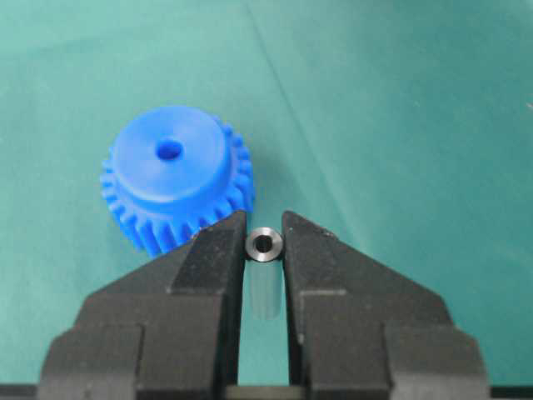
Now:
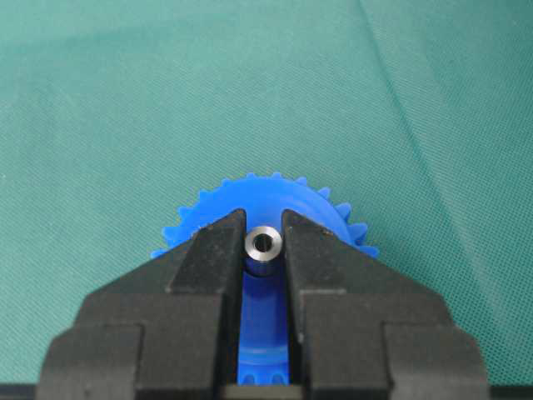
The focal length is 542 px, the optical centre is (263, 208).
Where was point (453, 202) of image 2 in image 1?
[310, 131]
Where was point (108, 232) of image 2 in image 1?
[76, 168]
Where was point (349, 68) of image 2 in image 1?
[242, 54]
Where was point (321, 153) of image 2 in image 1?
[223, 108]
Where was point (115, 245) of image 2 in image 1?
[81, 175]
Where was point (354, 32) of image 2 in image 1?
[246, 31]
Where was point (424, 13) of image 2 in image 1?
[295, 15]
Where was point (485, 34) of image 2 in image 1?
[336, 26]
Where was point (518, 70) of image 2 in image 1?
[358, 47]
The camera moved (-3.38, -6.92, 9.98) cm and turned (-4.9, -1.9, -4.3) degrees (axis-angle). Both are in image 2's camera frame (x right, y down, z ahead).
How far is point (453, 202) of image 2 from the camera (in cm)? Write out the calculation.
In image 1: (310, 131)
Lens distortion: small
With the camera's turn undone = (310, 131) rotated by (4.9, 1.9, 4.3) degrees = (337, 87)
Parallax in x = 337 − 453 = -116 px
Pixels from centre = 337 − 263 = 74 px
Depth = (focal length × move right − pixels from centre × move ahead) ÷ parallax = (542 × (-3.38) − 74 × 9.98) ÷ (-116) = (-1831.96 − 738.52) ÷ (-116) = -2570.48 ÷ (-116) = 22.2 cm
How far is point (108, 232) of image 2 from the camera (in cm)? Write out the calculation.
In image 1: (76, 168)
Lens distortion: small
With the camera's turn undone = (76, 168) rotated by (4.9, 1.9, 4.3) degrees = (99, 108)
Parallax in y = 108 − 232 = -124 px
Pixels from centre = 108 − 208 = -100 px
Depth = (focal length × move down − pixels from centre × move ahead) ÷ parallax = (542 × (-6.92) − (-100) × 9.98) ÷ (-124) = (-3750.64 − (-998)) ÷ (-124) = -2752.64 ÷ (-124) = 22.2 cm
